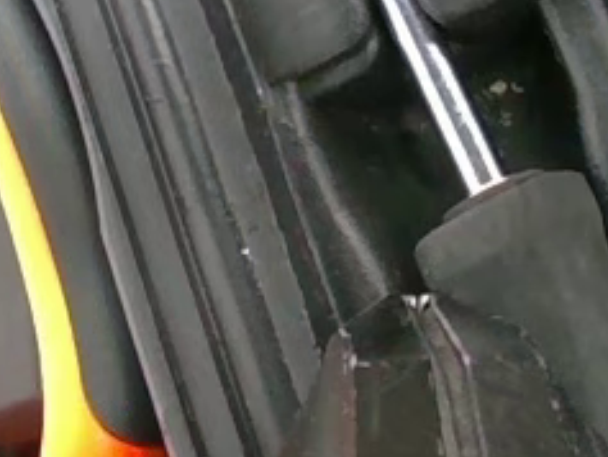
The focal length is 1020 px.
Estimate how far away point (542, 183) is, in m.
0.10
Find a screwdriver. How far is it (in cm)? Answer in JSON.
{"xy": [524, 252], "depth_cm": 9.8}
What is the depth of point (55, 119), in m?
0.12
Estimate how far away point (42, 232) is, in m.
0.11
